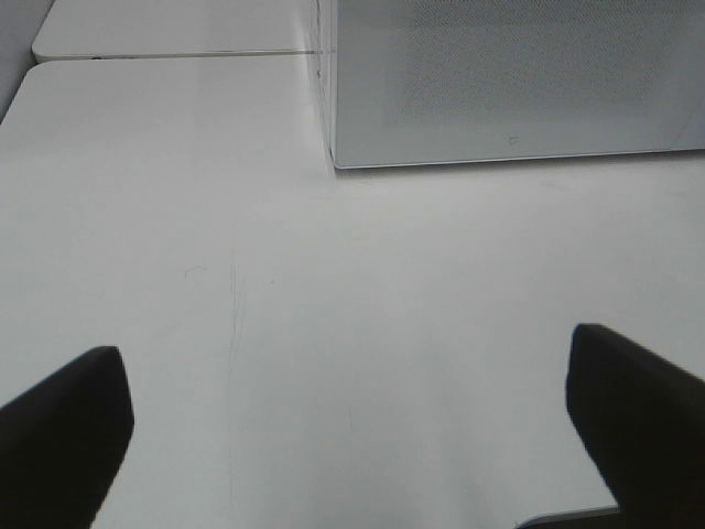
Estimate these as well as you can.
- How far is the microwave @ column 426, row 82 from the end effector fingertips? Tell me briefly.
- About 38.6 cm from the microwave.
